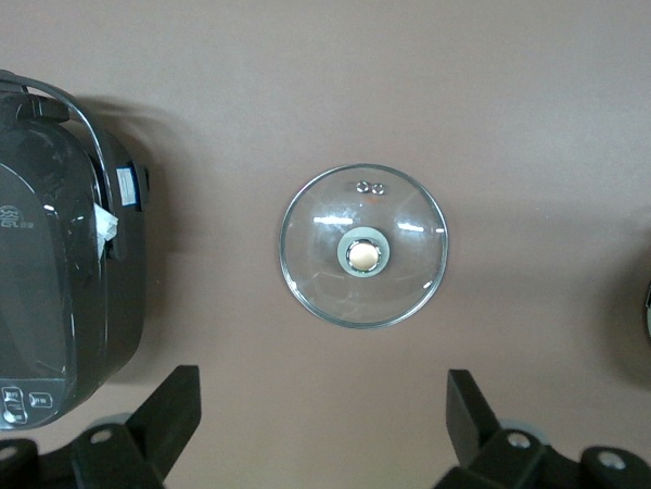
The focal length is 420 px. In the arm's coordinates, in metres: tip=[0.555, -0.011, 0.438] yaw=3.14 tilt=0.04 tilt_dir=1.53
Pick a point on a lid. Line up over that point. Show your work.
Lid: at (365, 236)
Where the gripper would land: (343, 238)
Gap right in the picture ≈ 0.029 m
Gap up in the picture ≈ 0.003 m
Picture right, in the arm's axes = (cos(yaw), sin(yaw)) = (cos(3.14), sin(3.14)) = (-1.000, 0.002)
Picture up, in the arm's axes = (-sin(yaw), cos(yaw)) = (-0.002, -1.000)
Move = gap right * picture right + gap up * picture up = 0.029 * (-1.000, 0.002) + 0.003 * (-0.002, -1.000) = (-0.029, -0.003) m
Target = tip + move = (0.555, -0.011) + (-0.029, -0.003) = (0.526, -0.014) m
Distance to move = sqrt((-0.029)^2 + (-0.003)^2) = 0.029 m
Lined up to begin with (within 0.02 m)? 0.029 >= 0.02, so no
